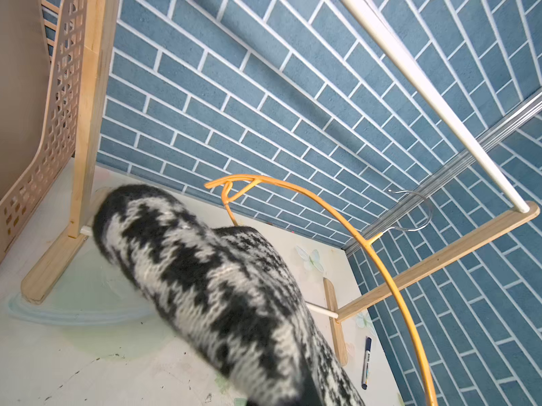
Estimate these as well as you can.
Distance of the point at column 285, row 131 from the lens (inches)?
approx. 21.0 in

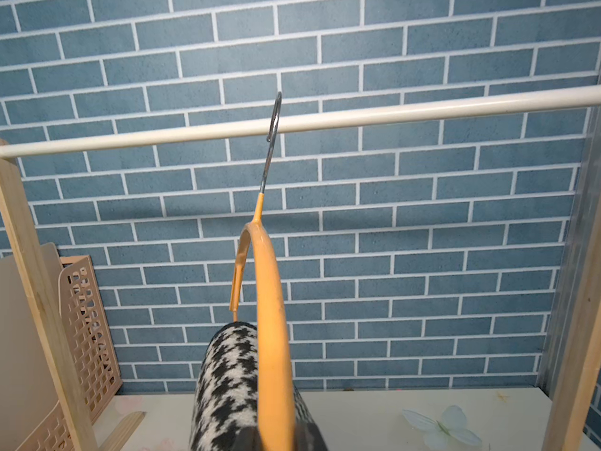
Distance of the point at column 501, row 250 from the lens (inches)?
approx. 23.5 in

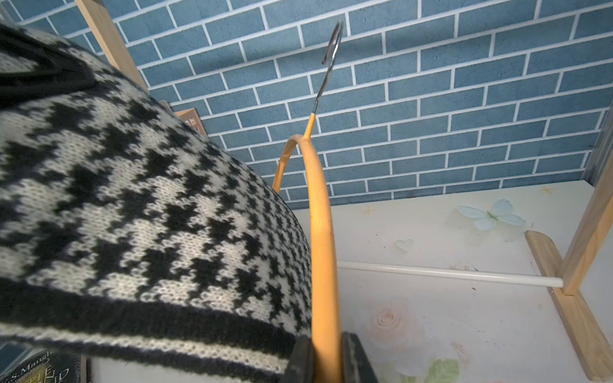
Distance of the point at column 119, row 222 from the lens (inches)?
approx. 4.9 in

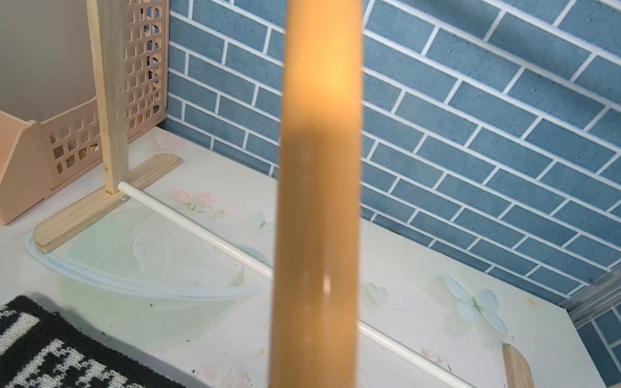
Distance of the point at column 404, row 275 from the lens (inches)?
approx. 19.7 in

